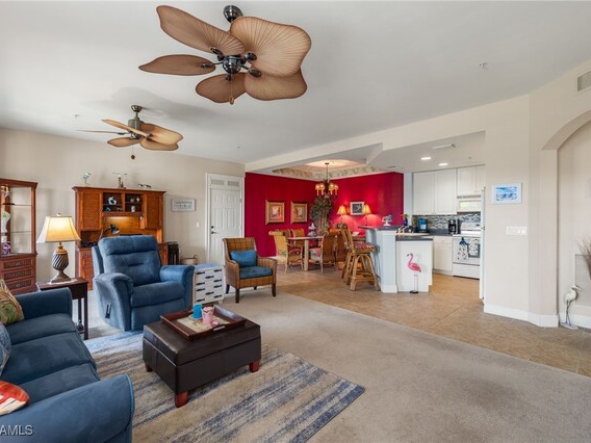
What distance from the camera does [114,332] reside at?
3.13m

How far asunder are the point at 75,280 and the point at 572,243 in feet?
18.2

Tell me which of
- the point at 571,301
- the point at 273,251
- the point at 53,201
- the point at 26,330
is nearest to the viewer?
the point at 26,330

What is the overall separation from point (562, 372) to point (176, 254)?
19.1ft

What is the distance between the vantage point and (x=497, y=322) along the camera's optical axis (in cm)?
339

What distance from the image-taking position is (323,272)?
646cm

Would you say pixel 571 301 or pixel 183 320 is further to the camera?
pixel 571 301

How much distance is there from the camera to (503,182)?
3570 mm

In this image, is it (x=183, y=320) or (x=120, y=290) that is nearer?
(x=183, y=320)

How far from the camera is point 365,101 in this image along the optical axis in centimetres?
353

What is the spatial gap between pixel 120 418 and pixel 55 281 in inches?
104

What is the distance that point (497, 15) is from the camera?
2.08 m

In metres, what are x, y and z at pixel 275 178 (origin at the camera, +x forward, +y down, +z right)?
(8.37, -1.26, -0.59)

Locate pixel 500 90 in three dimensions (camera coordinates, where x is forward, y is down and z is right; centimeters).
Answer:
(326, -147, 232)

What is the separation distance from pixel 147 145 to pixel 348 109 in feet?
8.66

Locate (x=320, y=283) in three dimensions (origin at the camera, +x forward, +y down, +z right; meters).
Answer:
(5.43, 1.17, 0.48)

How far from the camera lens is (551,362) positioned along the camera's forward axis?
8.15ft

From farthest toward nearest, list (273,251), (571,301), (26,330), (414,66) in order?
(273,251) > (571,301) > (414,66) > (26,330)

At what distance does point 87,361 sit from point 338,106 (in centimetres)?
353

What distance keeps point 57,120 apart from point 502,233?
626cm

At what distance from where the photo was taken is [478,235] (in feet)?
19.1

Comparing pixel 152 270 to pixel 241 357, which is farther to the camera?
pixel 152 270

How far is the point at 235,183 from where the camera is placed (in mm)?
7373
